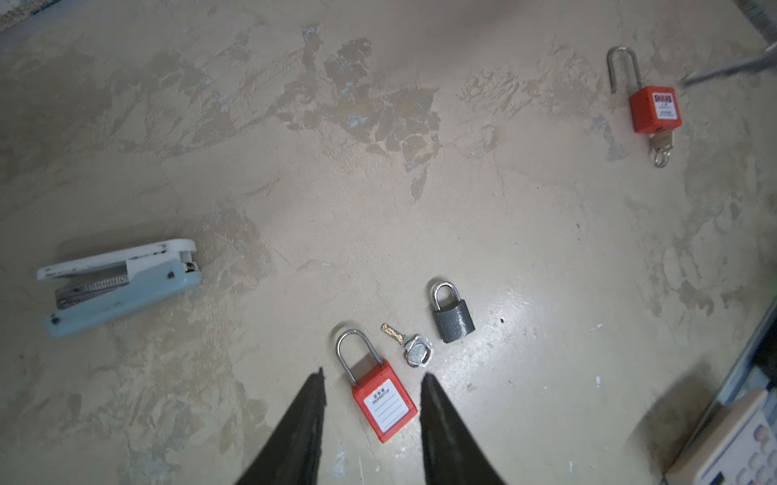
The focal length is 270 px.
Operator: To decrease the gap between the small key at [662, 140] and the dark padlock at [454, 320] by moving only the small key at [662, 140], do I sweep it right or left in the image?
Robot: left
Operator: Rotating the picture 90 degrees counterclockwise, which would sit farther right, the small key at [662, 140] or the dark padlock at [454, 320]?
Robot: the dark padlock
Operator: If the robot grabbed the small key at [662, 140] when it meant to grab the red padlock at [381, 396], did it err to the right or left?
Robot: right
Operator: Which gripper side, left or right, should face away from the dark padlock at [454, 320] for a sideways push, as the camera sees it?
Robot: left
